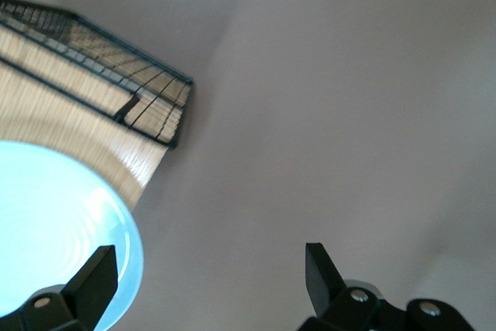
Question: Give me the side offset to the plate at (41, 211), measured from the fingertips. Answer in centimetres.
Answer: 13.5 centimetres left

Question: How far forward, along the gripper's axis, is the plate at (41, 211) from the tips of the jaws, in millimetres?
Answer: about 81 millimetres

